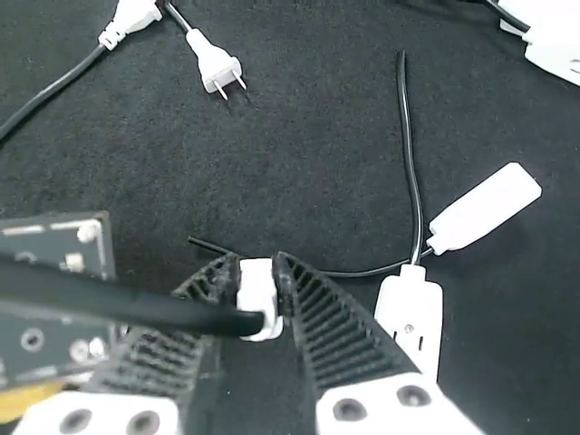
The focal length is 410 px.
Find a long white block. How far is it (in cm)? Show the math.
Location: (485, 207)
Edges: (467, 192), (493, 229)
Span in pixels = sqrt((493 - 467)**2 + (229 - 192)**2) = 45 px
Real span ~ 2.1 cm
Distance from the camera = focal length * real span / span in pixels = 410 * 2.1 / 45 = 19.1 cm
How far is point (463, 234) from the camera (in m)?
0.20
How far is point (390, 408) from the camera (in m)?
0.07
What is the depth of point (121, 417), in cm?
7.0
